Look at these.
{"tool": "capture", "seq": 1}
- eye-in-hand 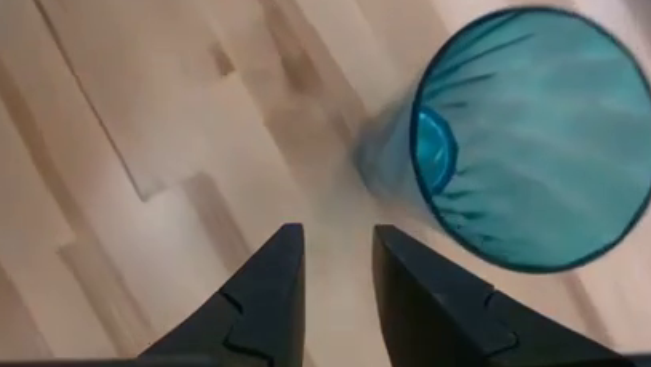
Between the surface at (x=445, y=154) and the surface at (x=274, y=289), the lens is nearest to the surface at (x=274, y=289).
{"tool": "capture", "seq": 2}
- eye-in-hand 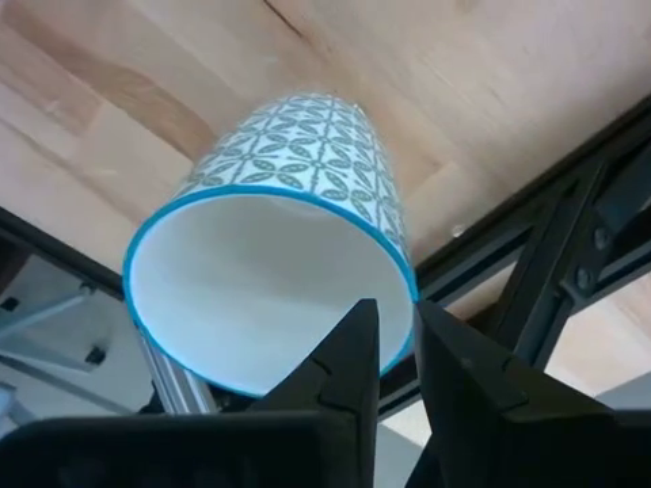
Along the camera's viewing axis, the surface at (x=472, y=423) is 7.0 centimetres out.
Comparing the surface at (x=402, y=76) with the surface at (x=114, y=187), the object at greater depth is the surface at (x=114, y=187).
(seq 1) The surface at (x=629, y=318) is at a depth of 36.1 centimetres.
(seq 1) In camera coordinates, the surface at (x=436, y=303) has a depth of 7.6 centimetres.
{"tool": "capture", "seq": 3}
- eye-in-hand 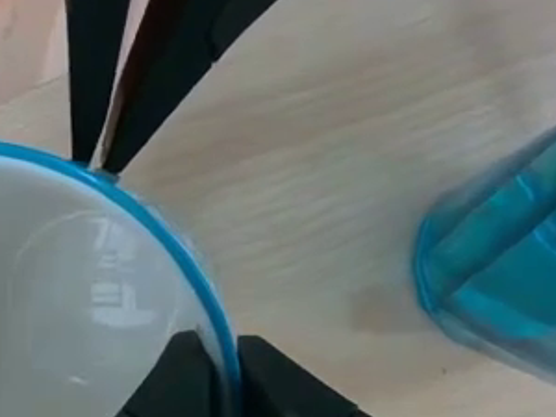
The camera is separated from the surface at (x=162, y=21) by 12.5 centimetres.
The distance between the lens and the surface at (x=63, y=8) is 37.6 centimetres.
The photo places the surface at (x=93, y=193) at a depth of 9.7 centimetres.
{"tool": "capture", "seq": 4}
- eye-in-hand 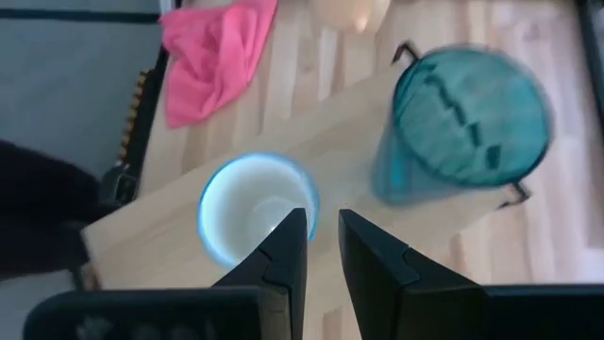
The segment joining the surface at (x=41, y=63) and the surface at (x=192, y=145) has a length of 164.8 centimetres.
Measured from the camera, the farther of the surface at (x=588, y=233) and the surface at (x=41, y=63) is the surface at (x=41, y=63).
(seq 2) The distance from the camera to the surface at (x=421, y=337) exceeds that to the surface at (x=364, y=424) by 4.0 centimetres.
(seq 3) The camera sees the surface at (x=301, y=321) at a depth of 22.2 centimetres.
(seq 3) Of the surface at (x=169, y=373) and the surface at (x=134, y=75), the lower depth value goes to the surface at (x=169, y=373).
